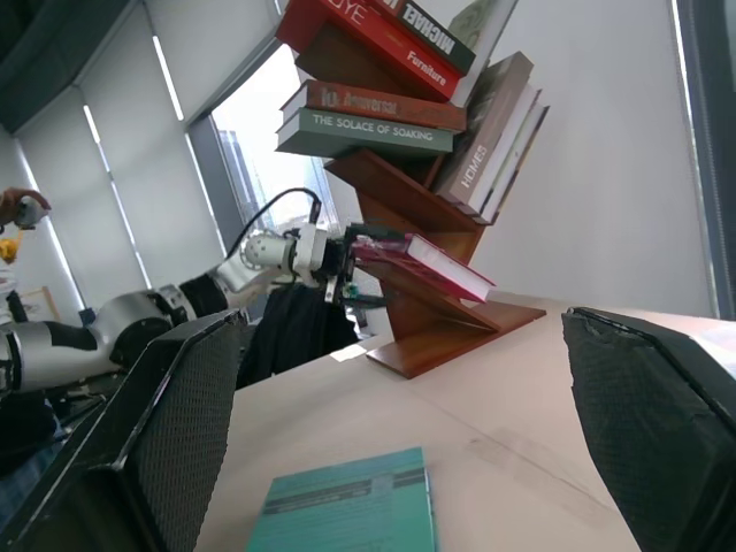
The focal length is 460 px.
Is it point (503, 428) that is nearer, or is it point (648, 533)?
point (648, 533)

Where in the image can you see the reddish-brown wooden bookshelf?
[428, 317]

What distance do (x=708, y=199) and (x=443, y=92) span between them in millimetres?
487

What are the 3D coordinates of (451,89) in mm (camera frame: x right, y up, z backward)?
(128, 274, -659)

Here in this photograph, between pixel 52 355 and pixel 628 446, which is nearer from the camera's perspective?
pixel 628 446

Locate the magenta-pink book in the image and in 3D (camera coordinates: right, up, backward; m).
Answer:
(422, 262), at (0.075, 0.018, -0.576)

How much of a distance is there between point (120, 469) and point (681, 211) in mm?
934

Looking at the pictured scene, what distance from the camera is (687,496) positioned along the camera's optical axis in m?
0.062

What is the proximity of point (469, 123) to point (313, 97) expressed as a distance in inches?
10.60

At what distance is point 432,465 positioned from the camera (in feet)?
1.493

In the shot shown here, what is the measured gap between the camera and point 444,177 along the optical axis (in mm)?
687

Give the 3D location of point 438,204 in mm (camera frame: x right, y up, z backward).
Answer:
(115, 112, -697)

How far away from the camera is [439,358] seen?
2.277 ft

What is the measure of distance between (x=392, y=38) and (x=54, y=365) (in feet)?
1.867

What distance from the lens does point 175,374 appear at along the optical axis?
70 millimetres

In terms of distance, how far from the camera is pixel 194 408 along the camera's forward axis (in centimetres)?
7.4

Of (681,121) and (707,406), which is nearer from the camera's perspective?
(707,406)

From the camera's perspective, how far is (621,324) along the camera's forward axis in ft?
0.264

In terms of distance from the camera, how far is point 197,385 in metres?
0.076
